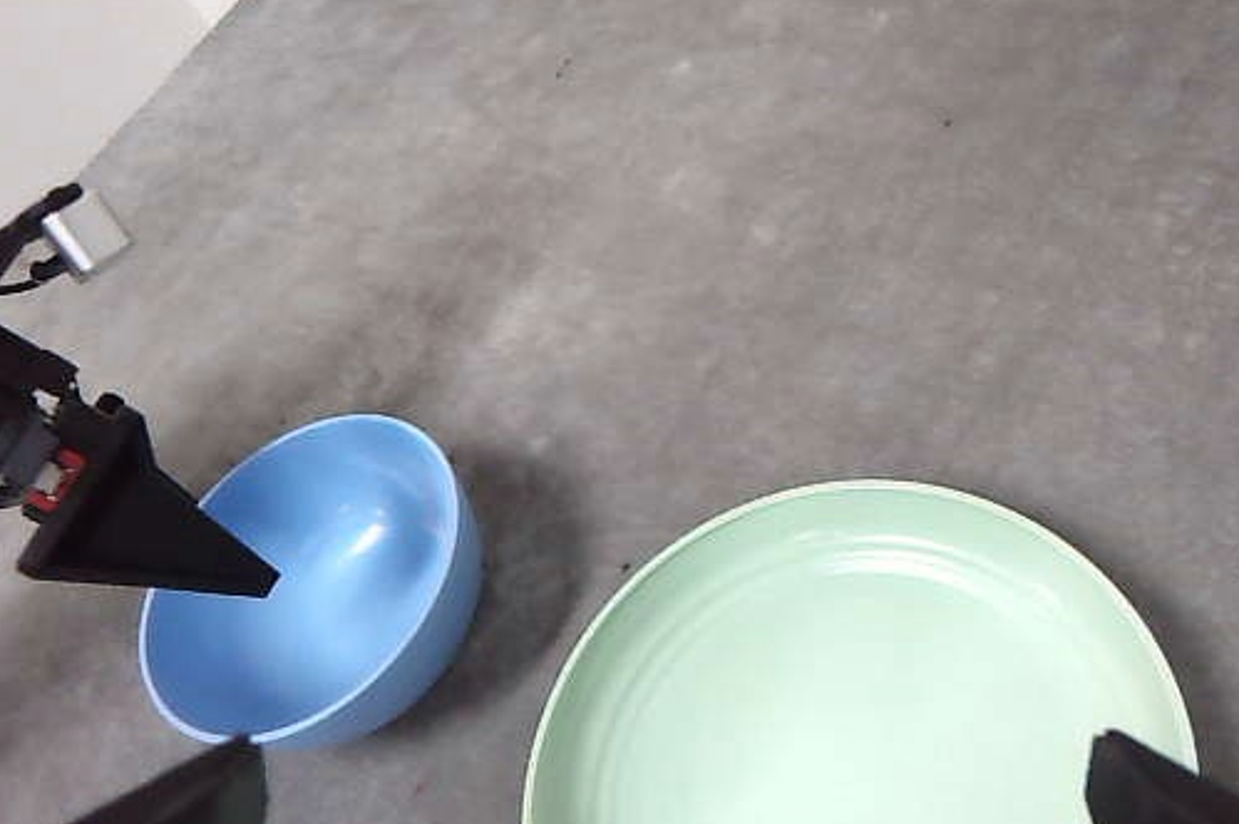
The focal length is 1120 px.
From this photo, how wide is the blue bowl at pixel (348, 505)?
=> 130mm
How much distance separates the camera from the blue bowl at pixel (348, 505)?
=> 469mm
